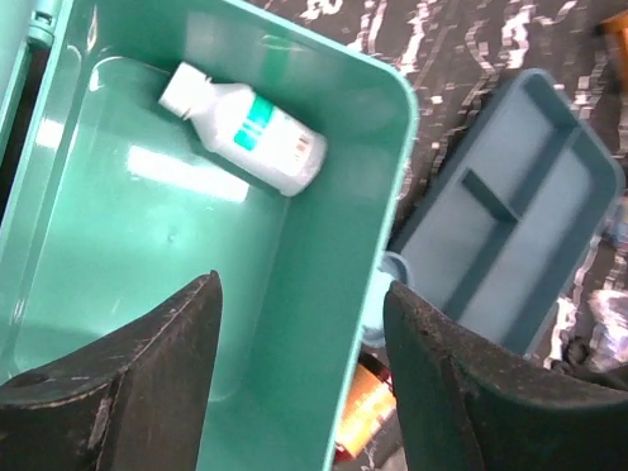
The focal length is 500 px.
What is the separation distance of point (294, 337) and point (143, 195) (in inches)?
5.01

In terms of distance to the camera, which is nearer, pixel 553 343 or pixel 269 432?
pixel 269 432

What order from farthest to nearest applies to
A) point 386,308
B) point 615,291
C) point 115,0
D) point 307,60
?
point 615,291
point 307,60
point 115,0
point 386,308

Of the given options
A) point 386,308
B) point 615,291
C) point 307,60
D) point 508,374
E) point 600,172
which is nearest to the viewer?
point 508,374

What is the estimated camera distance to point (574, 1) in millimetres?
444

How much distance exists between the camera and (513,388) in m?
0.071

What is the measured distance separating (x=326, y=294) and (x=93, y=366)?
0.194 meters

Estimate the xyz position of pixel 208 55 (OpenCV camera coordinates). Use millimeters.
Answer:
(-57, -98, 266)

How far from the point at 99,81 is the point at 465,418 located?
0.288 meters

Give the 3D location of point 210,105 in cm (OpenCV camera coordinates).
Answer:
(-5.9, -7.4, 28.2)

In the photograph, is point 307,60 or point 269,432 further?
point 269,432

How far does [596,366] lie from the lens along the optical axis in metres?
0.490

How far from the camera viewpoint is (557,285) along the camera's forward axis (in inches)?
16.99

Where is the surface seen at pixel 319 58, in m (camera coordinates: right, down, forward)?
(0.003, -0.084, 0.234)

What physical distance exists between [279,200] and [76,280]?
0.138 metres

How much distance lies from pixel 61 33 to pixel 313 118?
0.532 ft

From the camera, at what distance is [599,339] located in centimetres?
48.4

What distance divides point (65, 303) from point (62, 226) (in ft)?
0.152

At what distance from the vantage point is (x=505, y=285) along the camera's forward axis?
433mm

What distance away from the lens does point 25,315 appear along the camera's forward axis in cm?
28.5

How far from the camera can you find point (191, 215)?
0.319m

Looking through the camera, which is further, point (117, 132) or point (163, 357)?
point (117, 132)

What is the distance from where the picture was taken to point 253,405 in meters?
0.319
